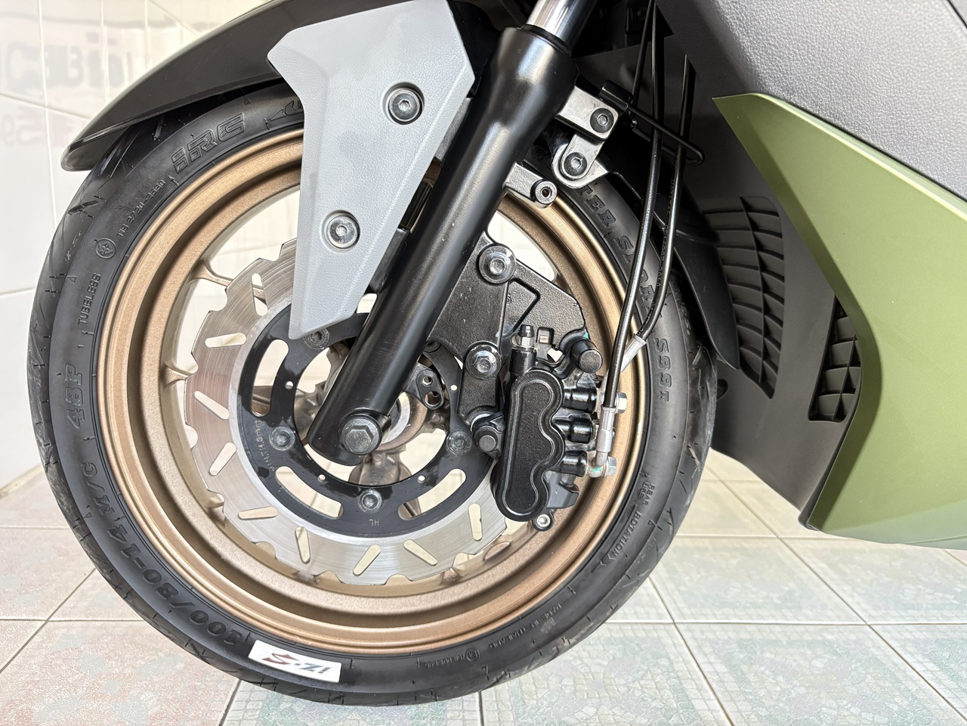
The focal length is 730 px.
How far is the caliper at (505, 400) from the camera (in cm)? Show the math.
Opposite edges: (474, 254), (577, 498)
Actual size ≈ 18.3 cm
Size in pixels = √((577 - 474)² + (498 - 254)²) = 265 px
Distance = focal length × actual size / size in pixels = 730 × 18.3 / 265 = 50.4 cm
